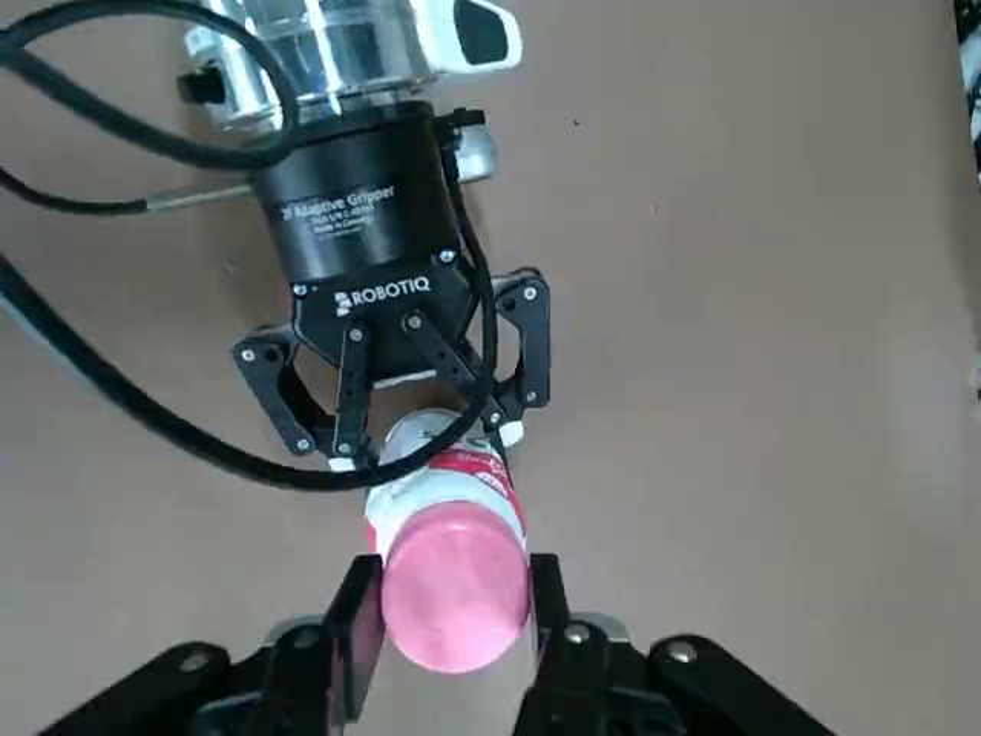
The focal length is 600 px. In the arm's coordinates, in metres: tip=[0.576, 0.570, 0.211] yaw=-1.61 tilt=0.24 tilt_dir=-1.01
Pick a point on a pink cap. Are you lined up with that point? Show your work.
Pink cap: at (454, 588)
Spot straight below the gripper: (458, 574)
Error right in the image: about -0.001 m
Error up in the image: about -0.003 m
Image right, in the arm's axes = (cos(yaw), sin(yaw)) = (cos(-1.61), sin(-1.61)) = (-0.039, -0.999)
Image up, in the arm's axes = (-sin(yaw), cos(yaw)) = (0.999, -0.039)
Move = error right * image right + error up * image up = -0.001 * (-0.039, -0.999) + (-0.003) * (0.999, -0.039) = (-0.003, 0.001) m
New position = tip + move = (0.576, 0.570) + (-0.003, 0.001) = (0.573, 0.571) m
Length of the move = sqrt((-0.003)^2 + 0.001^2) = 0.003 m
Lined up (within 0.02 m)? 0.003 < 0.02, so yes
